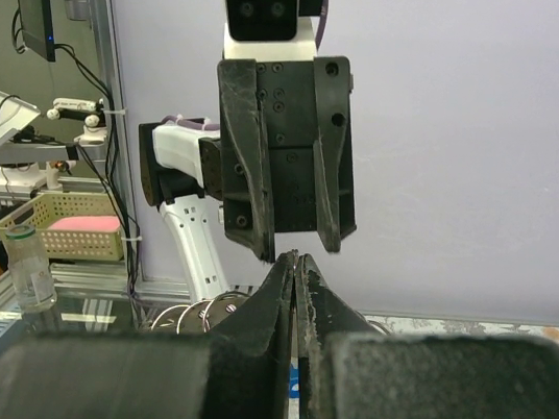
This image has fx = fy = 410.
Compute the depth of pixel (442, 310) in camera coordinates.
35.4 in.
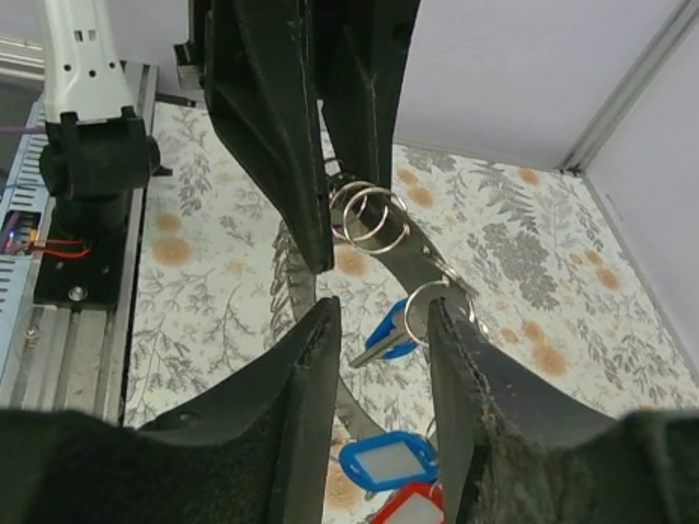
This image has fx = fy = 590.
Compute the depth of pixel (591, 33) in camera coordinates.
33.8 in.
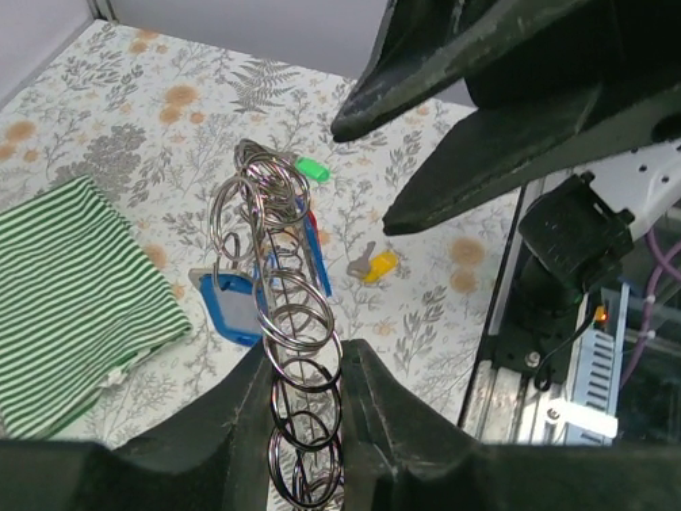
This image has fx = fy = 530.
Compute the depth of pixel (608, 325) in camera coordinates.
21.7 in.
